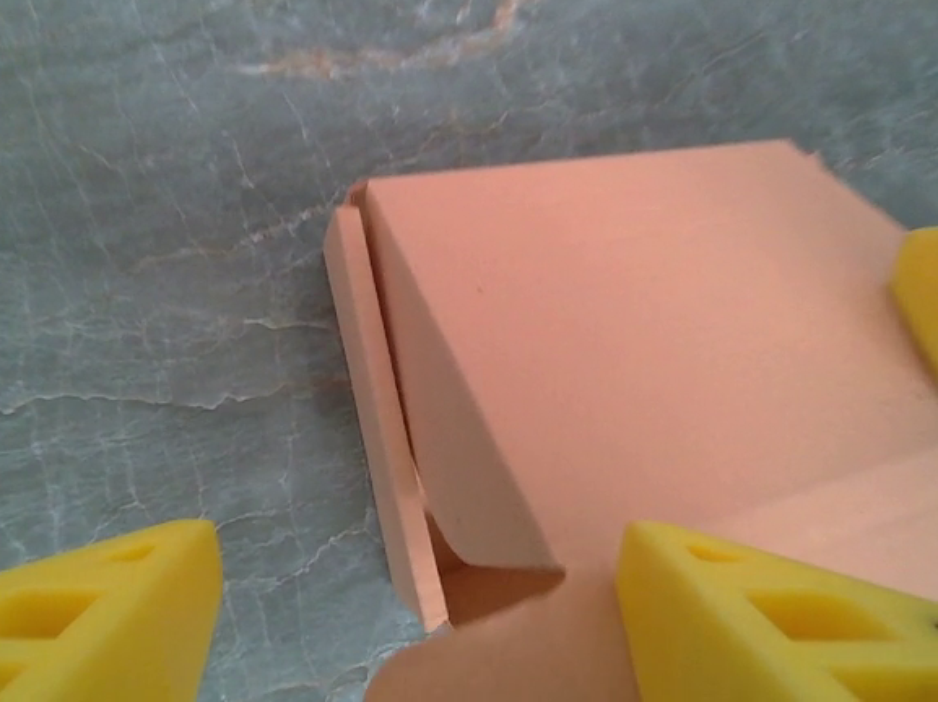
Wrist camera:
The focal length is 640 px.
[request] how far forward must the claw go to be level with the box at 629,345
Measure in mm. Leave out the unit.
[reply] 45
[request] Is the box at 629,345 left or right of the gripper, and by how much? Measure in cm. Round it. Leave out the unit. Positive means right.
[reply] 4
